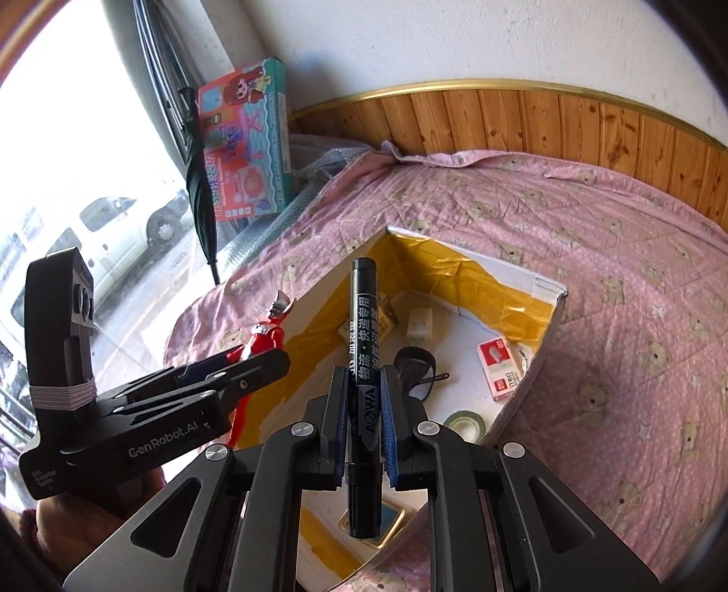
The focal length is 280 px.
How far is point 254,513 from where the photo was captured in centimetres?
4.5

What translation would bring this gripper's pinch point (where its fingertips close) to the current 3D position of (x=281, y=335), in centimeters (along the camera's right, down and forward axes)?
(-5.2, -1.5, 4.7)

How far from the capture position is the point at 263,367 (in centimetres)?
15.2

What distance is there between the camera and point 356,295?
13.5cm

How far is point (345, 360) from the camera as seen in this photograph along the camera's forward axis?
0.376 m

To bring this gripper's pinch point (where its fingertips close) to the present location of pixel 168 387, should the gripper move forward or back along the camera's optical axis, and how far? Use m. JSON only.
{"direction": "forward", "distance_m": 0.022}

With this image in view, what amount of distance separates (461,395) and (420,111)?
2.135ft

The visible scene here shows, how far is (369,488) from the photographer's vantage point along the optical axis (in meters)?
0.094

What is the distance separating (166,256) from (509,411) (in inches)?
176.25

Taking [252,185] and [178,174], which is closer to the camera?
[252,185]

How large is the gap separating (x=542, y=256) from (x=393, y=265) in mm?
243

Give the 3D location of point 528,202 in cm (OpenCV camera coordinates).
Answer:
(32.3, -19.1, 44.8)

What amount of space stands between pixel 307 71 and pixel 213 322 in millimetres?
779

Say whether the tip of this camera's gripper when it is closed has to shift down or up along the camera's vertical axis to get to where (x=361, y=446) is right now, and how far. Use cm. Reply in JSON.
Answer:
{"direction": "down", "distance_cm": 2.1}

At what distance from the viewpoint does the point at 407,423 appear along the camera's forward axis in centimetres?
8.1

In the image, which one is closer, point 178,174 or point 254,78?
point 254,78

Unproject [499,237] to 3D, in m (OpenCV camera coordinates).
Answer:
(0.234, -0.108, 0.423)

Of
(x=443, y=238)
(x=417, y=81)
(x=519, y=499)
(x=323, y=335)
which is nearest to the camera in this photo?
(x=519, y=499)

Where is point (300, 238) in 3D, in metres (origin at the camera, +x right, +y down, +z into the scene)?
(-0.137, -0.144, 0.616)

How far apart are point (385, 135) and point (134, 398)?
0.815 meters

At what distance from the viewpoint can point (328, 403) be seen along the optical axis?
94mm

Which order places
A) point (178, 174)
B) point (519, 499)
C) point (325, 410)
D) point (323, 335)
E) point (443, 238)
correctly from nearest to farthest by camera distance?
point (519, 499), point (325, 410), point (323, 335), point (443, 238), point (178, 174)

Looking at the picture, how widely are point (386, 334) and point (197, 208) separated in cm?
60.7

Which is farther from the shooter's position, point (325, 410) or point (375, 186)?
point (375, 186)

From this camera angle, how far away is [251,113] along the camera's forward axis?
62.1 cm

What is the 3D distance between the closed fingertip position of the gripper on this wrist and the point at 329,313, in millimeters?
206

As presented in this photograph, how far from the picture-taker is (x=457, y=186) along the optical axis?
54.0 centimetres
